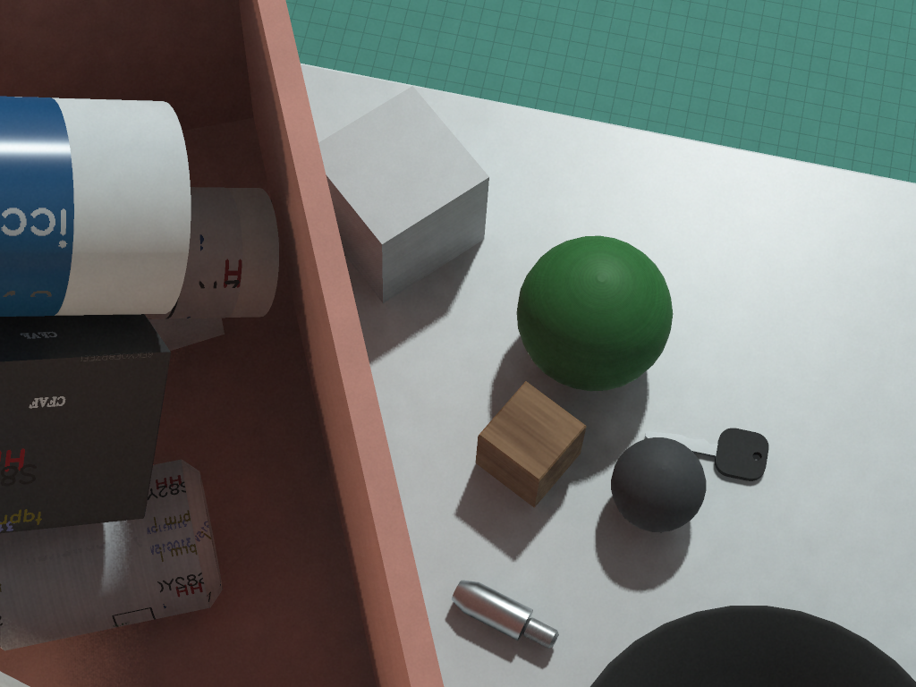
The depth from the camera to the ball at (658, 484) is 804 mm.
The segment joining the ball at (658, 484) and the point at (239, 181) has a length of 245 mm.
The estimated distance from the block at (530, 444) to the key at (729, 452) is 94 mm.
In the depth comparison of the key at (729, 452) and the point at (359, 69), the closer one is the key at (729, 452).
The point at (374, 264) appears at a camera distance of 855 mm.
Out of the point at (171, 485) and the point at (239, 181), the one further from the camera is the point at (239, 181).
